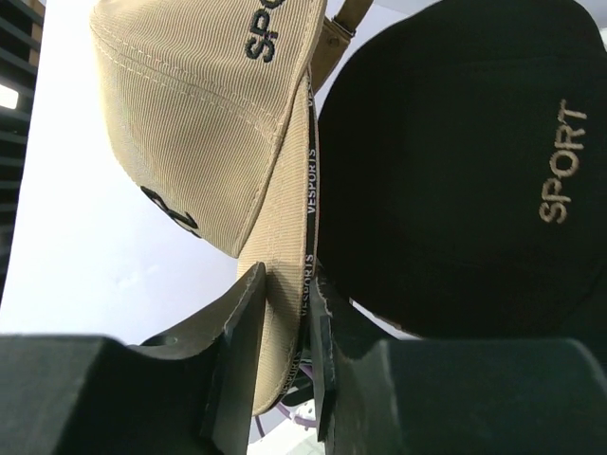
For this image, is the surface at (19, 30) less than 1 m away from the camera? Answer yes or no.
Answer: no
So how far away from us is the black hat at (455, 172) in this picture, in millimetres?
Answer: roughly 146 mm
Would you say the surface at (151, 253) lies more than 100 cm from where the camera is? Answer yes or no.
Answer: no
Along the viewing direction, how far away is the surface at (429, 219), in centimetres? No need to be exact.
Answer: roughly 15 cm
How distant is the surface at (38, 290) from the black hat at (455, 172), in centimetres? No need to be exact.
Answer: roughly 87 cm
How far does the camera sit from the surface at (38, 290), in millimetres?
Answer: roughly 753 mm
